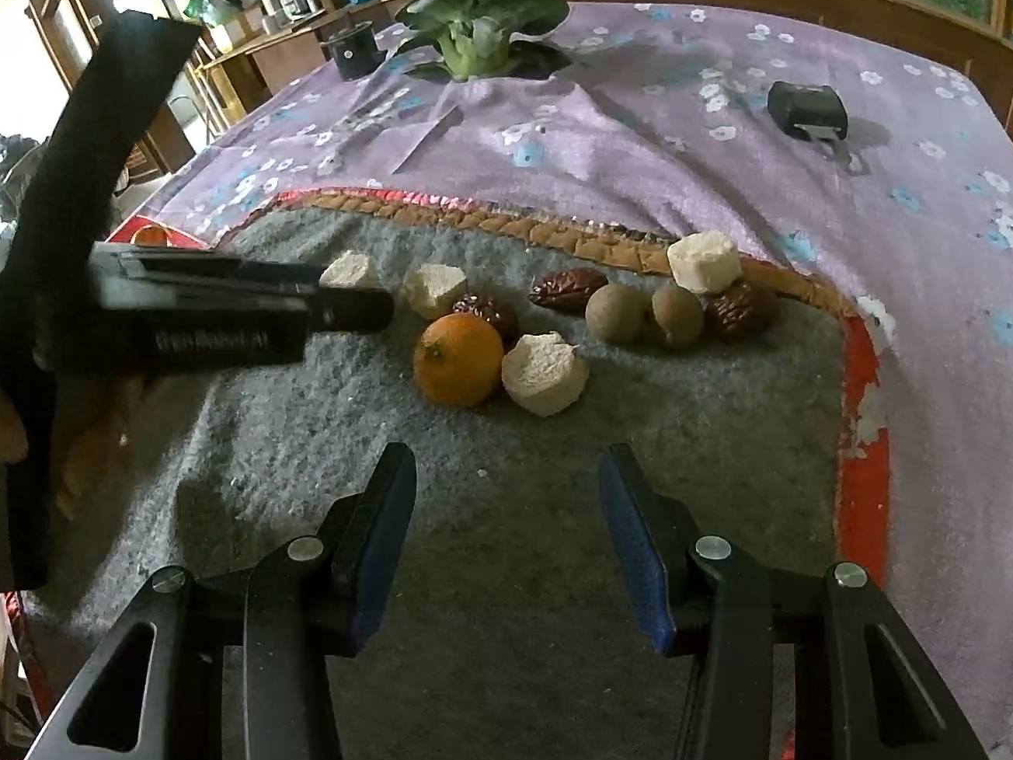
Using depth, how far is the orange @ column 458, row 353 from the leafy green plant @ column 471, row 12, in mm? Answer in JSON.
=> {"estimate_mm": 327}
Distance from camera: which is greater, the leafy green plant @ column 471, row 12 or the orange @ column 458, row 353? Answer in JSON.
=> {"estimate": "leafy green plant"}
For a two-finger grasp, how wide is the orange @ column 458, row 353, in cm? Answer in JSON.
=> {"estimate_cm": 3}
